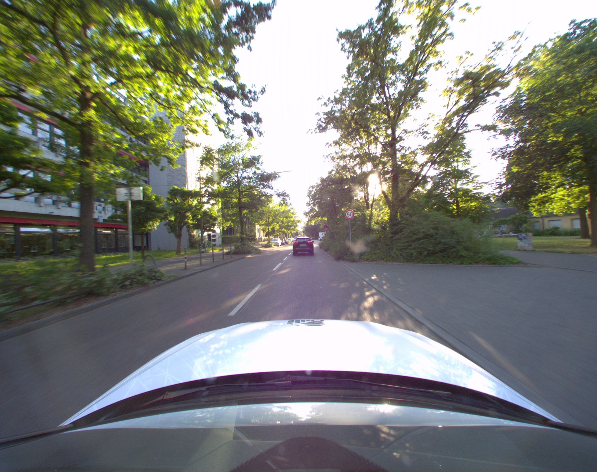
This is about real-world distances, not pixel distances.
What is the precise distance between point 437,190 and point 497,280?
2476 centimetres

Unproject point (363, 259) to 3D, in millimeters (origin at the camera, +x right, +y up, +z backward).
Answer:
(3419, -1393, -12492)

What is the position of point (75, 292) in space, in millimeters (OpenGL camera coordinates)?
(-5595, -1414, -5509)

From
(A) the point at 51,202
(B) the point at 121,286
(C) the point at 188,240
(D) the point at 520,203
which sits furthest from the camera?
(C) the point at 188,240

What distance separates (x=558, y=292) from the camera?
4.94 m

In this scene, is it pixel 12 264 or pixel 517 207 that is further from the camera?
pixel 517 207

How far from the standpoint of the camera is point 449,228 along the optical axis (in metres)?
11.0

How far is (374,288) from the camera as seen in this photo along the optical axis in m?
6.44

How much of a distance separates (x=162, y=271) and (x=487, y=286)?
1047cm

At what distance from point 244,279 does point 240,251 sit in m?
13.7

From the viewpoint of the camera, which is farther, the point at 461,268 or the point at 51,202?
the point at 51,202

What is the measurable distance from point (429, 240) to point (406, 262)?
149 centimetres

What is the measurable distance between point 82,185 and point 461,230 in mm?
14767

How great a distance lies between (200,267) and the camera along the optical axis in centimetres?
1164

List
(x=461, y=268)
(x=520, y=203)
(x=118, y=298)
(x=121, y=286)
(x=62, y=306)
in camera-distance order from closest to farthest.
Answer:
(x=62, y=306)
(x=118, y=298)
(x=121, y=286)
(x=461, y=268)
(x=520, y=203)

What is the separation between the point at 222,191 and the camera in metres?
22.0

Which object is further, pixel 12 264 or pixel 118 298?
pixel 12 264

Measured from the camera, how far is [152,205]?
18.1 metres

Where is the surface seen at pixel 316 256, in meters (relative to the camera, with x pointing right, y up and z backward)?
(1.10, -1.66, -17.45)

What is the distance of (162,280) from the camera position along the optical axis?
798 cm

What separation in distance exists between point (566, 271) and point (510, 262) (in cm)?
189

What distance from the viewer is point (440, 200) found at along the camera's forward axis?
2322 centimetres

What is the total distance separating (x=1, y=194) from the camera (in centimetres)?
887
